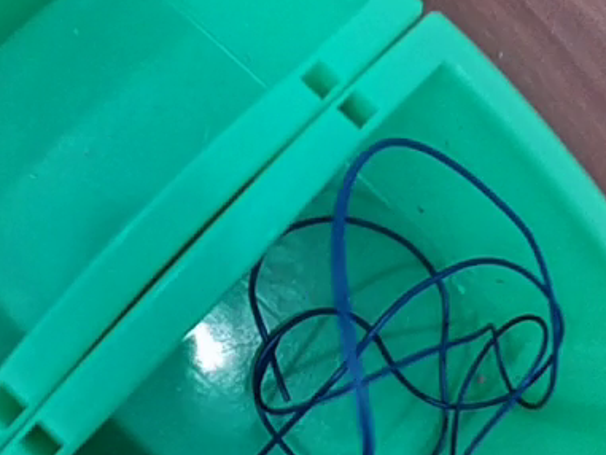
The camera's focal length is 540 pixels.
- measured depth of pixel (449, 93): 0.12 m
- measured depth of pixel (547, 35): 0.23 m
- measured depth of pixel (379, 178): 0.18 m
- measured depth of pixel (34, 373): 0.09 m
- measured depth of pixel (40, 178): 0.16 m
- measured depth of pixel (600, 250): 0.12 m
